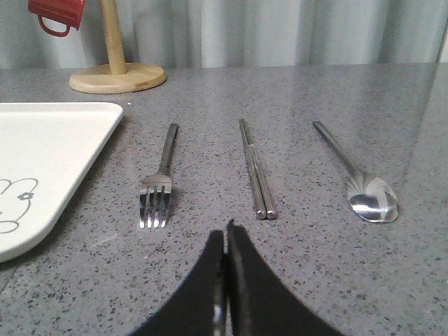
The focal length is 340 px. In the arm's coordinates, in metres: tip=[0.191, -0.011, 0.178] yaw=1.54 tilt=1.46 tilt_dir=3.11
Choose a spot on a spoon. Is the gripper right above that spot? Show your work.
Spoon: pixel (371, 197)
Going straight down, the gripper lands: below the picture
Gap right in the picture ≈ 0.106 m
Gap up in the picture ≈ 0.129 m
Picture right, in the arm's axes = (cos(yaw), sin(yaw)) = (cos(1.54), sin(1.54)) = (0.031, 1.000)
Picture up, in the arm's axes = (-sin(yaw), cos(yaw)) = (-1.000, 0.031)
Move = gap right × picture right + gap up × picture up = 0.106 × (0.031, 1.000) + 0.129 × (-1.000, 0.031) = (-0.126, 0.110) m
Target = tip + move = (0.191, -0.011) + (-0.126, 0.110) = (0.065, 0.099) m
Distance to move = √((-0.126)² + 0.110²) = 0.167 m
Lined up (within 0.02 m)? 0.167 ≥ 0.02, so no
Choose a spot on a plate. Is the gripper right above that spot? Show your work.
Plate: pixel (52, 141)
Going straight down, the gripper lands: below the picture
Gap right in the picture ≈ -0.181 m
Gap up in the picture ≈ 0.240 m
Picture right, in the arm's axes = (cos(yaw), sin(yaw)) = (cos(1.54), sin(1.54)) = (0.031, 1.000)
Picture up, in the arm's axes = (-sin(yaw), cos(yaw)) = (-1.000, 0.031)
Move = gap right × picture right + gap up × picture up = -0.181 × (0.031, 1.000) + 0.240 × (-1.000, 0.031) = (-0.246, -0.174) m
Target = tip + move = (0.191, -0.011) + (-0.246, -0.174) = (-0.055, -0.185) m
Distance to move = √((-0.246)² + (-0.174)²) = 0.301 m
Lined up (within 0.02 m)? 0.301 ≥ 0.02, so no
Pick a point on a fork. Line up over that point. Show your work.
Fork: pixel (156, 187)
Going straight down, the gripper lands: below the picture
Gap right in the picture ≈ -0.056 m
Gap up in the picture ≈ 0.138 m
Picture right, in the arm's axes = (cos(yaw), sin(yaw)) = (cos(1.54), sin(1.54)) = (0.031, 1.000)
Picture up, in the arm's axes = (-sin(yaw), cos(yaw)) = (-1.000, 0.031)
Move = gap right × picture right + gap up × picture up = -0.056 × (0.031, 1.000) + 0.138 × (-1.000, 0.031) = (-0.140, -0.052) m
Target = tip + move = (0.191, -0.011) + (-0.140, -0.052) = (0.051, -0.063) m
Distance to move = √((-0.140)² + (-0.052)²) = 0.149 m
Lined up already (within 0.02 m)? 0.149 ≥ 0.02, so no
